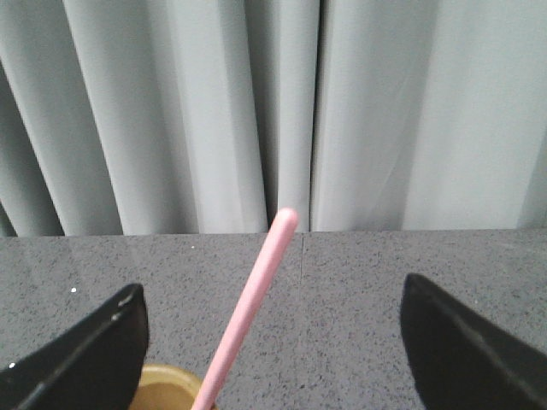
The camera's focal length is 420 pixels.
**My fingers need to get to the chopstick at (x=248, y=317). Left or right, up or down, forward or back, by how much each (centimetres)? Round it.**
Estimate: 1 centimetre left, 3 centimetres down and 4 centimetres forward.

